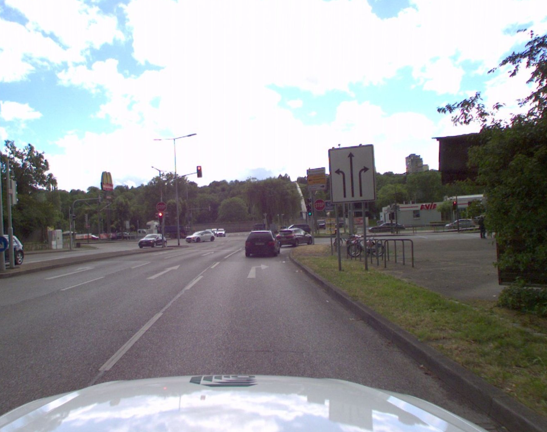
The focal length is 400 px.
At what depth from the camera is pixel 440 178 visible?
25.9 ft

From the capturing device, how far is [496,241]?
6330mm

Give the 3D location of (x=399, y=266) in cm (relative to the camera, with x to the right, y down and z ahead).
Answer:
(384, 161, 1343)

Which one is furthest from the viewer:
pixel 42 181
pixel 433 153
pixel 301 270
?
pixel 42 181

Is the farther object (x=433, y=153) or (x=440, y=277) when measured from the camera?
(x=440, y=277)

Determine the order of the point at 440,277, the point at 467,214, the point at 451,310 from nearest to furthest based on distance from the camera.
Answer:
the point at 467,214 < the point at 451,310 < the point at 440,277

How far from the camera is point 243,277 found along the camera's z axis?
1203 cm

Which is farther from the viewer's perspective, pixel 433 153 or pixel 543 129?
pixel 433 153

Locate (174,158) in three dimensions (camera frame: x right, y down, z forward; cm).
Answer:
(-1054, -593, 4072)

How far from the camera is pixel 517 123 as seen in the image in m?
5.73

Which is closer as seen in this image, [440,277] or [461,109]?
[461,109]

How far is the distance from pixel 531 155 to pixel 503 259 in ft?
5.20

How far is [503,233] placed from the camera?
6366mm

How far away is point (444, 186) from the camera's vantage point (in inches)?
258

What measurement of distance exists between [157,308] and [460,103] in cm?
611

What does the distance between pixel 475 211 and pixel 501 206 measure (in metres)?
0.35

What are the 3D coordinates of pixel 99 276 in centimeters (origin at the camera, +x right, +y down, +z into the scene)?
(-577, 197, 1242)

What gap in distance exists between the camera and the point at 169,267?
15.3m

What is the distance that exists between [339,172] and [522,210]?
6053 millimetres

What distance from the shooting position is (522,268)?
289 inches

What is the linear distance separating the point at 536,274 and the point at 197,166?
29.8 metres

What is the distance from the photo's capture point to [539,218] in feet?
19.9

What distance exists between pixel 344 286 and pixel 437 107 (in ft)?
13.4
